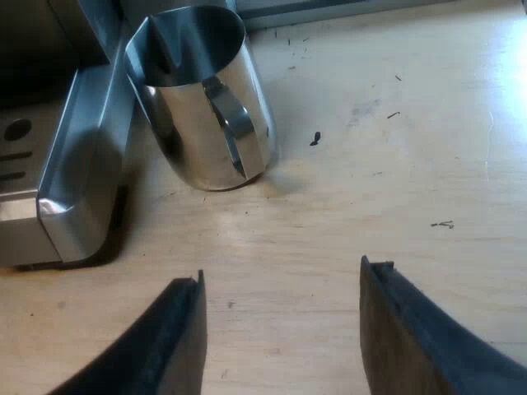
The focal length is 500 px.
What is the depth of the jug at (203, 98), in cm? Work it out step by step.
True span: about 6.9 cm
Edge pixels: (147, 116), (258, 82)
Span in the image = sqrt((258 - 147)^2 + (116 - 82)^2) = 116 px
Depth = focal length * true span / span in the image = 500 * 6.9 / 116 = 29.7 cm
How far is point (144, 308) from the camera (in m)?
0.298
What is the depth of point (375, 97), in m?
0.362
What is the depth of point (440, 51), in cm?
37.6
